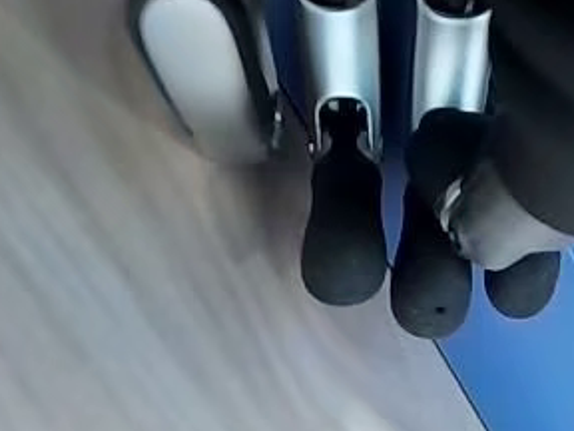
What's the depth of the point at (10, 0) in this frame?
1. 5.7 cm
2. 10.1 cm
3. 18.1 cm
2
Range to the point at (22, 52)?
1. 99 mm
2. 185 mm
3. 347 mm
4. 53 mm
1
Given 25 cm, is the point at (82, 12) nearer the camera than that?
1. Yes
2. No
1
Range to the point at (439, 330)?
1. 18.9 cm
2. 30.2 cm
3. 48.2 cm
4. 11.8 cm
4
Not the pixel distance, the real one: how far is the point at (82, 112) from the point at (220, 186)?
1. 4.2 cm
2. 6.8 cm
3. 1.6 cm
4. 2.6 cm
4
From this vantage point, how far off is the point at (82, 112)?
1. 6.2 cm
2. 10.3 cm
2
